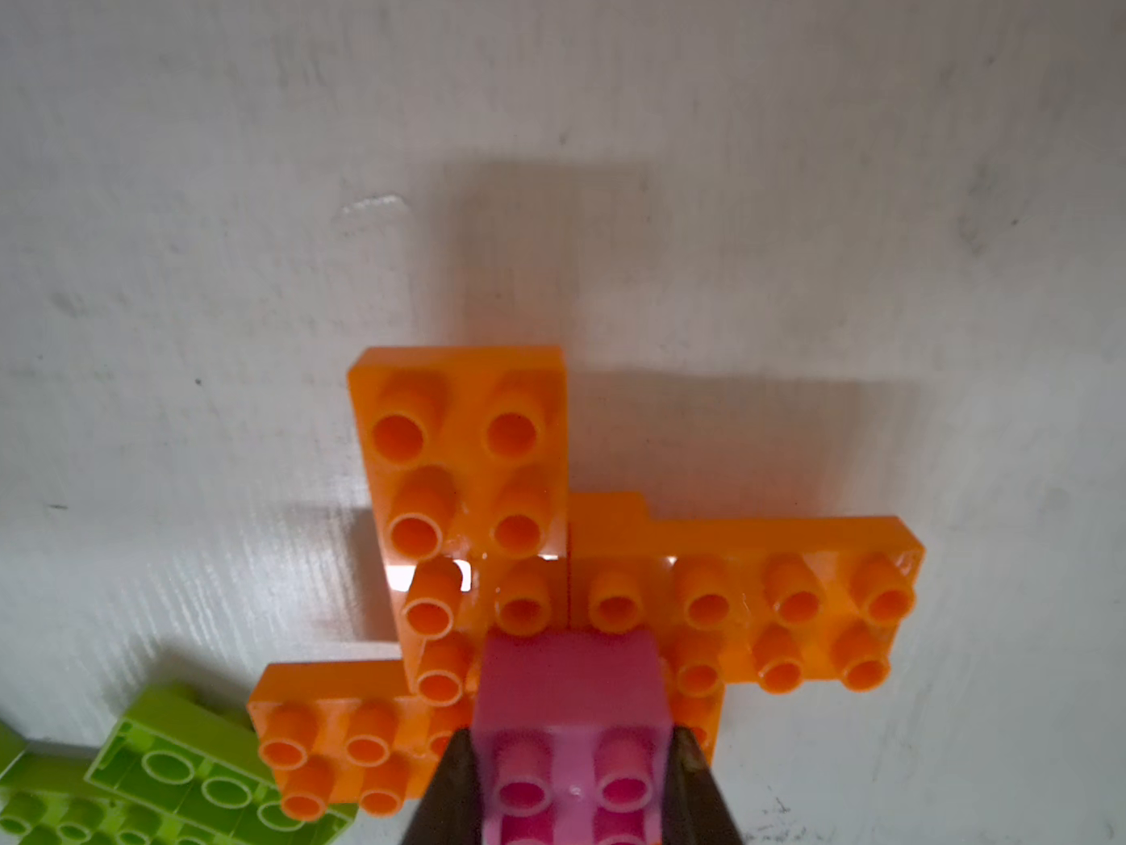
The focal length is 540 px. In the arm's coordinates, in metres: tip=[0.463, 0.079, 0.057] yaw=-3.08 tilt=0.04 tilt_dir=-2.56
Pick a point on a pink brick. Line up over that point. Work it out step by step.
Pink brick: pixel (572, 679)
Where the gripper would land: (574, 767)
Error right in the picture ≈ 0.000 m
Error up in the picture ≈ 0.014 m
Picture right, in the arm's axes = (cos(yaw), sin(yaw)) = (cos(-3.08), sin(-3.08)) = (-0.998, -0.062)
Picture up, in the arm's axes = (-sin(yaw), cos(yaw)) = (0.062, -0.998)
Move = error right × picture right + error up × picture up = 0.000 × (-0.998, -0.062) + 0.014 × (0.062, -0.998) = (0.001, -0.014) m
New position = tip + move = (0.463, 0.079) + (0.001, -0.014) = (0.464, 0.065) m
Length of the move = √(0.001² + (-0.014)²) = 0.014 m
Lined up to begin with (within 0.02 m)? 0.014 < 0.02, so yes
